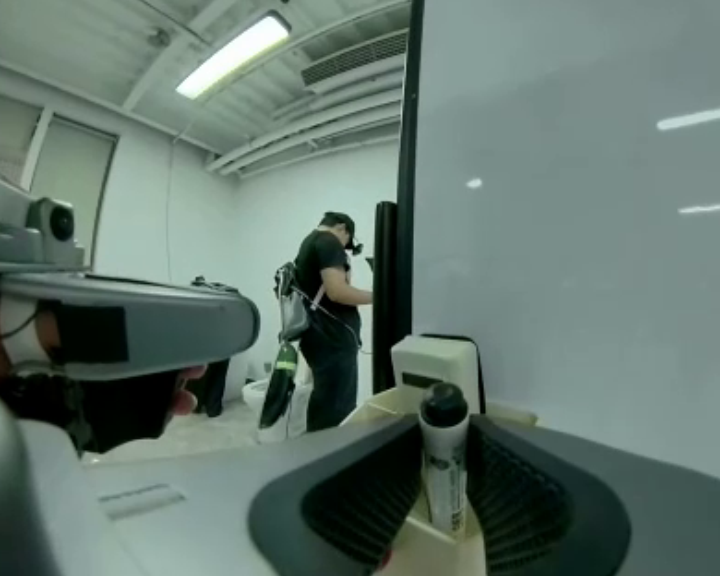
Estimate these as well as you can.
[request] The black cap at (442,405) or the surface at (615,65), farther from camera? Tell me briefly.
[reply] The surface at (615,65) is further.
[request] Distance, the black cap at (442,405) to the surface at (479,340) in m? Tell me briefly.
[reply] I get 0.129 metres.
[request] Tell me how much more distant the surface at (429,96) is than the surface at (479,340). Measure in m. Tell me briefly.
[reply] Around 0.037 metres, I think.
[request] From where this photo was taken, how far away is the surface at (370,36) in m? Tell me briefly.
[reply] Its depth is about 1.740 metres.
